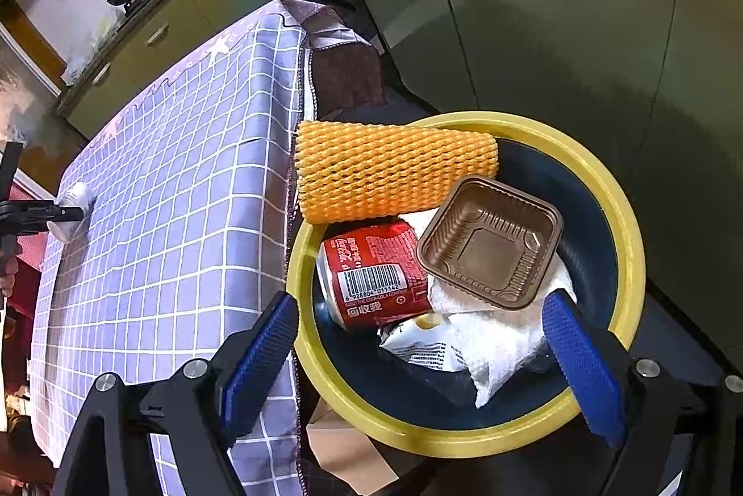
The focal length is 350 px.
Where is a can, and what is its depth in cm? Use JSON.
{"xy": [373, 281], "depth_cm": 20.5}
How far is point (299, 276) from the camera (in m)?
0.232
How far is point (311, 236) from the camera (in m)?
0.248
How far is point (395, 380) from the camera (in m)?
0.215
